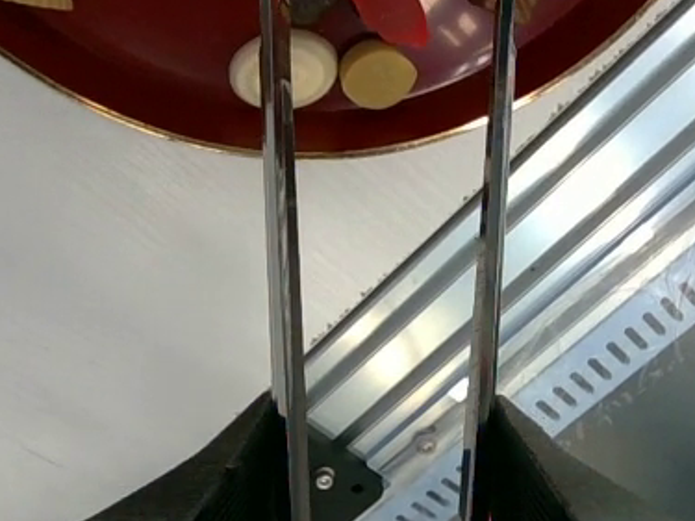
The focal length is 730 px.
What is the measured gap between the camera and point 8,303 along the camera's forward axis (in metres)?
0.307

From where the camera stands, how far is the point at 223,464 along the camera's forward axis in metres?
0.101

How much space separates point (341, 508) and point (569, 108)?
0.747 ft

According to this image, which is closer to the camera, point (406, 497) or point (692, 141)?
point (692, 141)

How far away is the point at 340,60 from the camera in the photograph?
0.265 metres

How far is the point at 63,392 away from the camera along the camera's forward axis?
12.95 inches

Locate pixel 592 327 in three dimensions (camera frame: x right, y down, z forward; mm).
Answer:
(116, 32, 337)

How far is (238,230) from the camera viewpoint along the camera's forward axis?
301mm

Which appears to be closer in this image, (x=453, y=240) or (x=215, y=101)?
(x=215, y=101)

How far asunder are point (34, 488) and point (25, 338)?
88 mm

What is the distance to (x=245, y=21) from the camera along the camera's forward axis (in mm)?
259

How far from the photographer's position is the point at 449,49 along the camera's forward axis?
0.268 m

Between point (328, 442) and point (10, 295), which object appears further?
point (328, 442)

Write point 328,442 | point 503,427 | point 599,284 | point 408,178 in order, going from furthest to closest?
point 328,442, point 599,284, point 408,178, point 503,427

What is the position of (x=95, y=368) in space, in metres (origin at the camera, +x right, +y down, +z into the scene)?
(-0.110, 0.048, 0.325)

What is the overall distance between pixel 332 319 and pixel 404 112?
0.101m

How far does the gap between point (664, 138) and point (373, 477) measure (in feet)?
0.698

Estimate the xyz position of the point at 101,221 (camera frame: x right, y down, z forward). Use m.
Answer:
(-0.096, -0.015, 0.294)

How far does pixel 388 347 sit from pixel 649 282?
0.125m

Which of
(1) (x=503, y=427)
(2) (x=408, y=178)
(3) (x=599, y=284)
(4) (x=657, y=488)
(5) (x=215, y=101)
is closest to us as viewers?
(1) (x=503, y=427)

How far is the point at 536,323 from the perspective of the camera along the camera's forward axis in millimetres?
333

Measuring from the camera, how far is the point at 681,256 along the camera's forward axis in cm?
32.3

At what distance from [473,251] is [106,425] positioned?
186 millimetres
